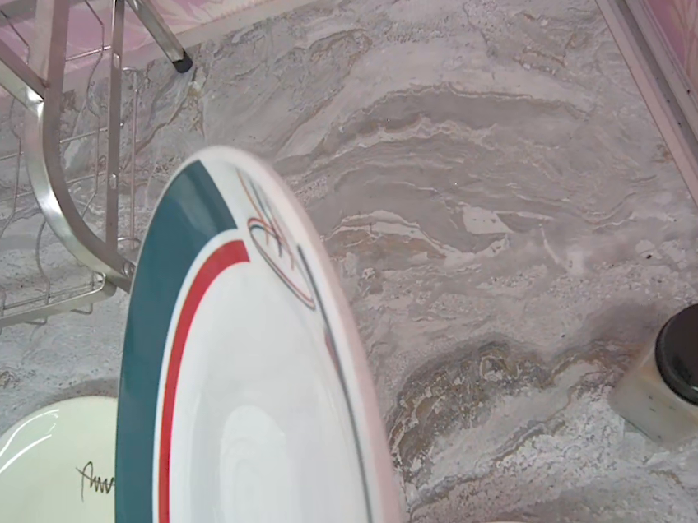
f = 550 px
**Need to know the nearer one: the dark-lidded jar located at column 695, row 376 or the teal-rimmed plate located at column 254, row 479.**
The teal-rimmed plate.

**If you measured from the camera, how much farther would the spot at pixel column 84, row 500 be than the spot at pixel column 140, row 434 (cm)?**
Around 16.8 cm.

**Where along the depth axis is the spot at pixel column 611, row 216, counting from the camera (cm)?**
Around 37.2 cm.

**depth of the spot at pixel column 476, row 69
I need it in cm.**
Around 44.7 cm.

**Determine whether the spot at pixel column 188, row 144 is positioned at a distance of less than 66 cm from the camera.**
Yes.

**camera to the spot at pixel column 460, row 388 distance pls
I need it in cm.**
Around 35.4 cm.

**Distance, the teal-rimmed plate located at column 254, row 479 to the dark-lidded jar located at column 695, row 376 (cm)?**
Around 19.1 cm.

